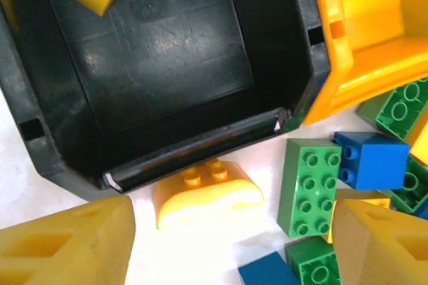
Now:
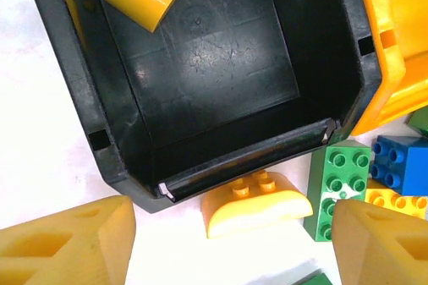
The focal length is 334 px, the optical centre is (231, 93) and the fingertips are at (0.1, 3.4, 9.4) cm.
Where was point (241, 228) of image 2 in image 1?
[192, 218]
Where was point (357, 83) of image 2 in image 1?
[307, 73]
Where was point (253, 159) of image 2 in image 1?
[204, 148]
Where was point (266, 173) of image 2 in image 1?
[219, 162]
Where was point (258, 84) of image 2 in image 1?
[212, 73]
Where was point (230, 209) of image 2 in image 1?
[181, 199]
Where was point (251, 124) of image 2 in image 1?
[204, 113]
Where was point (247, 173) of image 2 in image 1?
[199, 162]
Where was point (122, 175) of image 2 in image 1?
[58, 167]
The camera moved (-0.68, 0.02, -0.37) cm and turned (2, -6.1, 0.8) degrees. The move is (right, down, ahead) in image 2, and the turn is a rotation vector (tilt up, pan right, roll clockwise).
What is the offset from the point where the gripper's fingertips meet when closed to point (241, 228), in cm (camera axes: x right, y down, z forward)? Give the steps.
In image 1: (192, 218)
Lens distortion: small
With the camera's turn undone = (192, 218) rotated by (-2, 6.1, -0.8) degrees = (229, 231)
Disparity in x = 229 - 241 = -12 px
Pixels from centre = 229 - 231 = -2 px
Depth = (focal length * move right - pixels from centre * move ahead) / disparity = (334 * (-0.68) - (-2) * (-0.37)) / (-12) = (-227.12 - 0.74) / (-12) = -227.86 / (-12) = 19.0 cm
Right of the camera = (x - centre x) * depth / focal length = (241 - 231) * 19.0 / 334 = 0.6 cm
Down from the camera = (y - centre y) * depth / focal length = (228 - 93) * 19.0 / 334 = 7.7 cm
From the fingertips = (right, down, depth) - fingertips = (0.6, 7.7, 19.0) - (0.1, 3.4, 9.4) = (0.5, 4.3, 9.6) cm
Between the fingers? no
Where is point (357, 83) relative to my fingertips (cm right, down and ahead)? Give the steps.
In image 1: (307, 73)
Lens distortion: small
With the camera's turn undone = (307, 73) rotated by (-2, 6.1, -0.8) degrees = (345, 83)
Disparity in x = 345 - 357 = -12 px
Pixels from centre = 345 - 231 = 114 px
Depth = (focal length * move right - pixels from centre * move ahead) / disparity = (334 * (-0.68) - 114 * (-0.37)) / (-12) = (-227.12 - (-42.18)) / (-12) = -184.94 / (-12) = 15.4 cm
Right of the camera = (x - centre x) * depth / focal length = (357 - 231) * 15.4 / 334 = 5.8 cm
Down from the camera = (y - centre y) * depth / focal length = (83 - 93) * 15.4 / 334 = -0.5 cm
From the fingertips = (right, down, depth) - fingertips = (5.8, -0.5, 15.4) - (0.1, 3.4, 9.4) = (5.7, -3.9, 6.0) cm
Between the fingers? no
